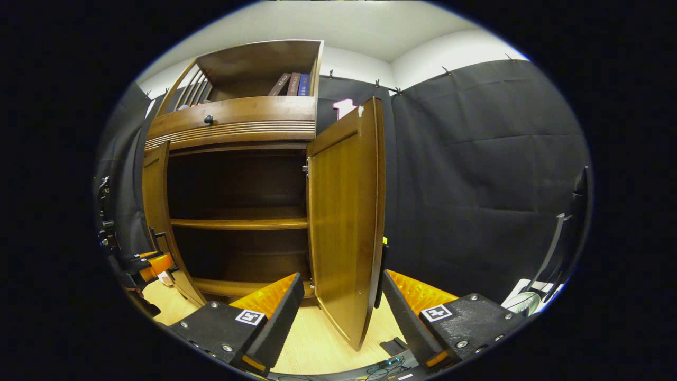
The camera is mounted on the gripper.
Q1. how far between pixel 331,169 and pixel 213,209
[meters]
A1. 0.653 m

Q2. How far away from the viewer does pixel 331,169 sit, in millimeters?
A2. 270 mm

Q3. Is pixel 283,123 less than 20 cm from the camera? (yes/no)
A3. no

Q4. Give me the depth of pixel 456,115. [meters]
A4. 0.725 m

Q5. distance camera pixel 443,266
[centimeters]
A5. 77.7 cm

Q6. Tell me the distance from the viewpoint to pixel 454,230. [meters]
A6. 0.762 m

